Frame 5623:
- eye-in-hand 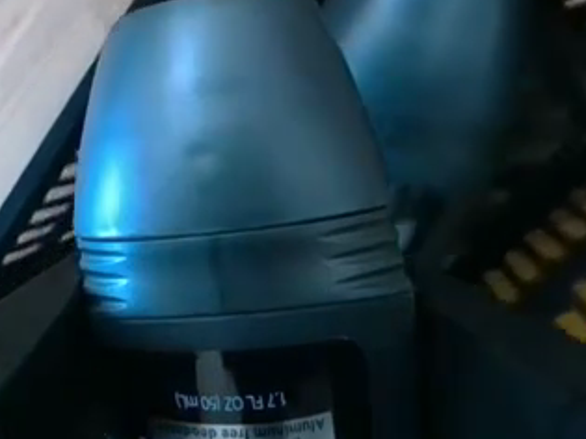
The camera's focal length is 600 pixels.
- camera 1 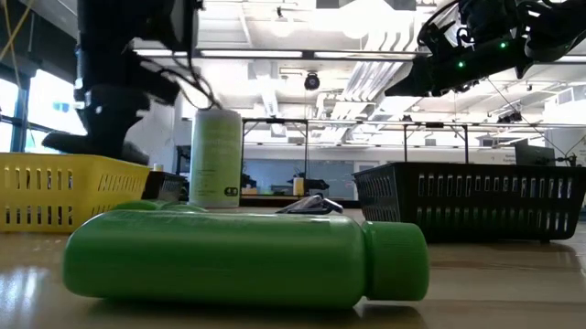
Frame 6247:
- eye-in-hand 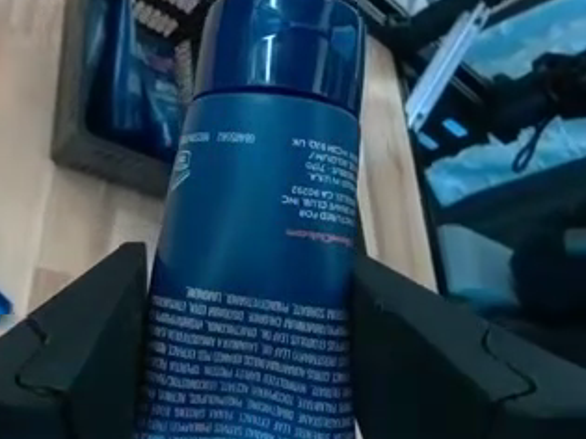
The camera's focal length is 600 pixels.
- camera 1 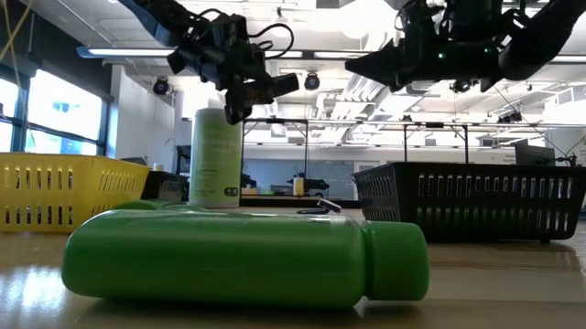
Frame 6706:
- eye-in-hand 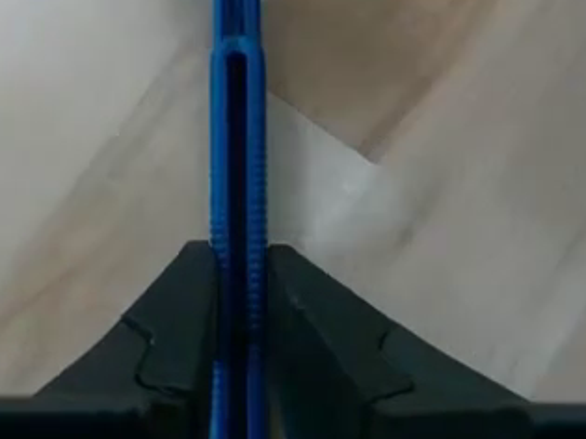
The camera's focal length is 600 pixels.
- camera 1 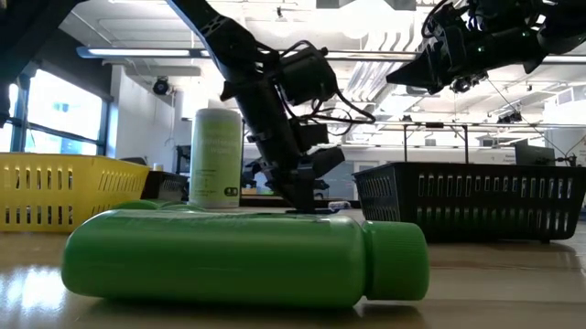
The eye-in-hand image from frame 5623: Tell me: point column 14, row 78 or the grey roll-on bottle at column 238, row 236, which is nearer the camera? The grey roll-on bottle at column 238, row 236 sits closer.
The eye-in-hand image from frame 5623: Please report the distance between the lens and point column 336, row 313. 76 mm or so.
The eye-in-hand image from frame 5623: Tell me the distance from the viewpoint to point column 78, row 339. The camera is 83 mm from point column 78, row 339.
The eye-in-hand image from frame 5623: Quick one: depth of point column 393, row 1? About 114 mm from the camera.
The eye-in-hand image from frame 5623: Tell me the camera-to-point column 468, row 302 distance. Approximately 88 mm.
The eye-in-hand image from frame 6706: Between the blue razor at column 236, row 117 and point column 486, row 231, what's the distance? Around 49 mm, point to point.
